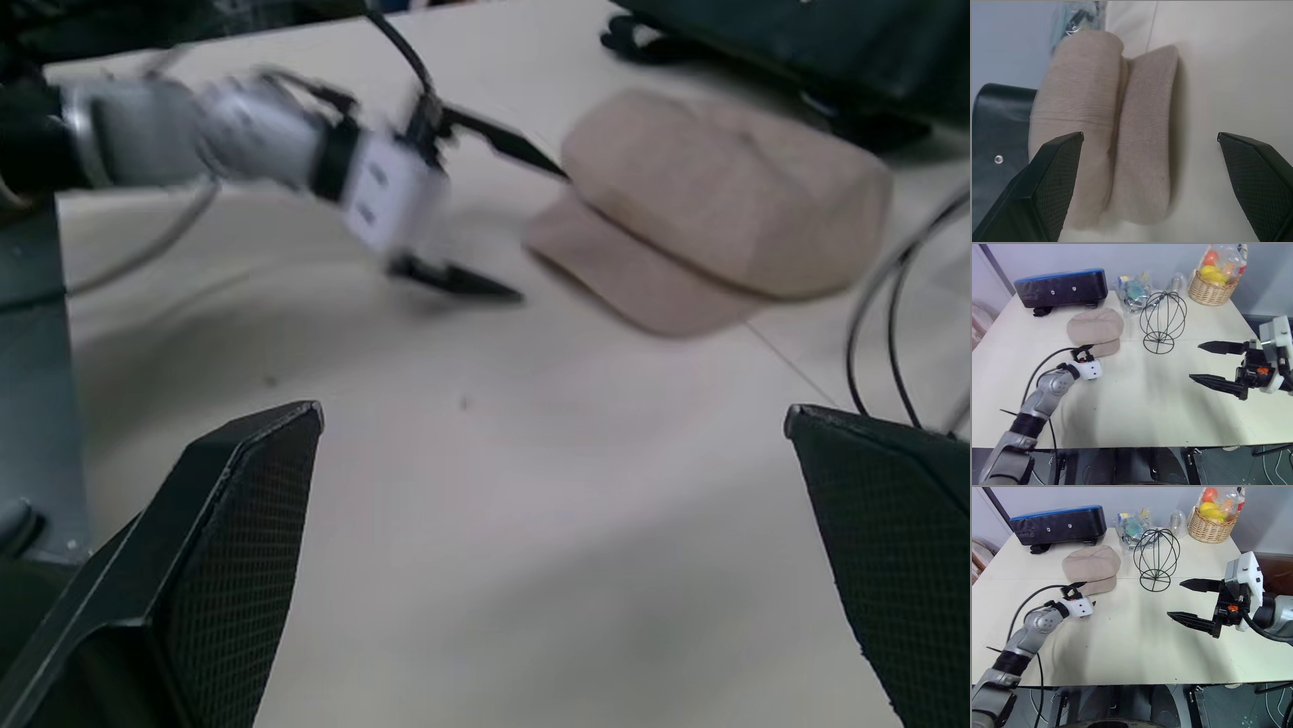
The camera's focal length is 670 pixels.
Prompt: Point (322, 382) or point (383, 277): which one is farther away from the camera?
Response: Point (383, 277)

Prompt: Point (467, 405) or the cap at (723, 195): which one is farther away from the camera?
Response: The cap at (723, 195)

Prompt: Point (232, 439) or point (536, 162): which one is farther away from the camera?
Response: Point (536, 162)

